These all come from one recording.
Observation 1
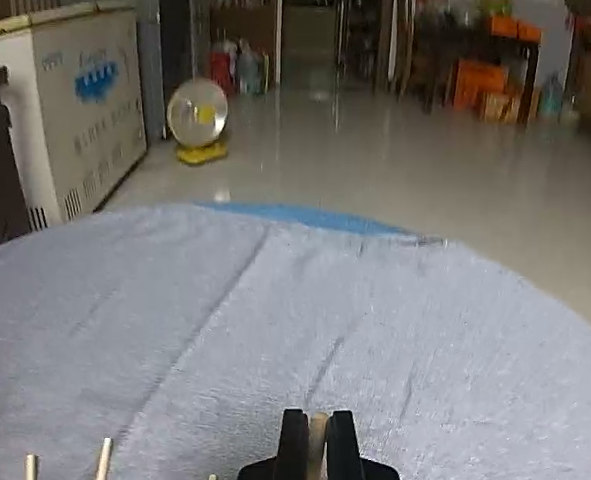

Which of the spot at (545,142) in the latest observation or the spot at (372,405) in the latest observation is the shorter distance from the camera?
The spot at (372,405) in the latest observation.
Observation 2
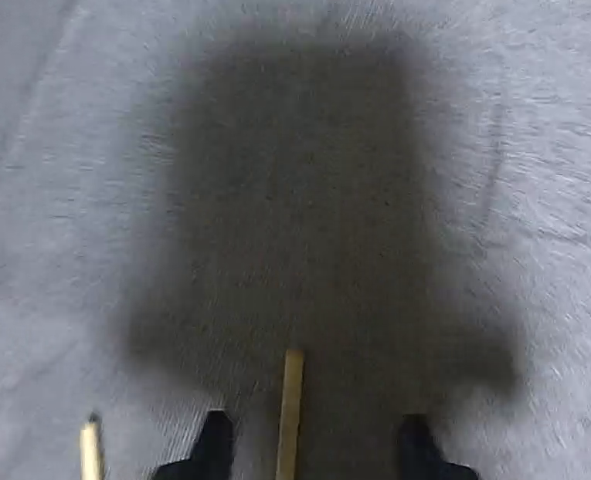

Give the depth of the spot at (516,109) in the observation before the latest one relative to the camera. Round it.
12 ft.
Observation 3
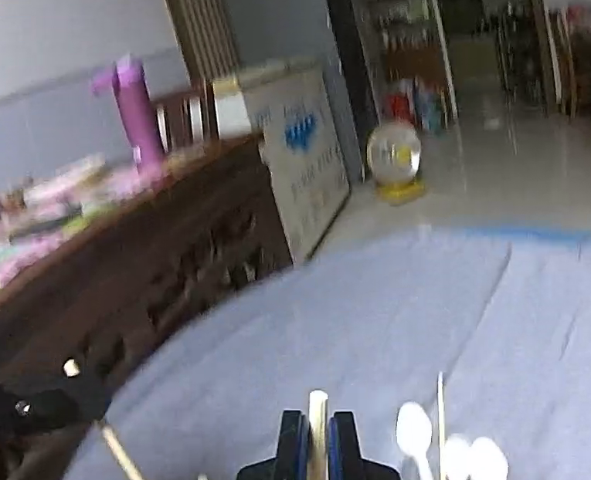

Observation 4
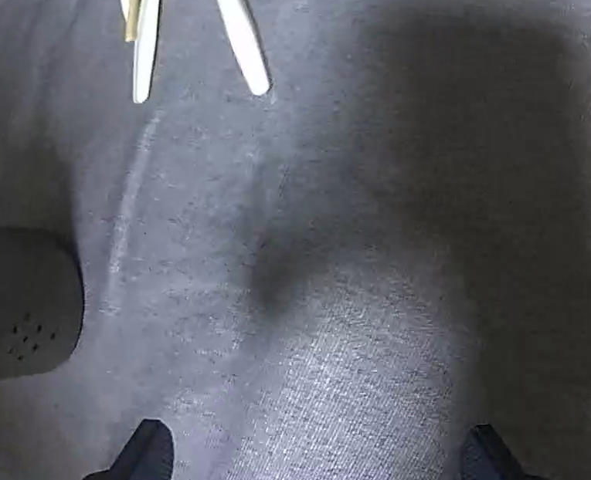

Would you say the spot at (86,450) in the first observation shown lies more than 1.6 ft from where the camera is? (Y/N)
N.
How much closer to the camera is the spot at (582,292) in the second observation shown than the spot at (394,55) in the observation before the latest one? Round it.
14 ft.
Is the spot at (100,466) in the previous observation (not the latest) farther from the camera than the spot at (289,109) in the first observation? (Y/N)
N.
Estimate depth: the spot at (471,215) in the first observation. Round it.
7 ft.
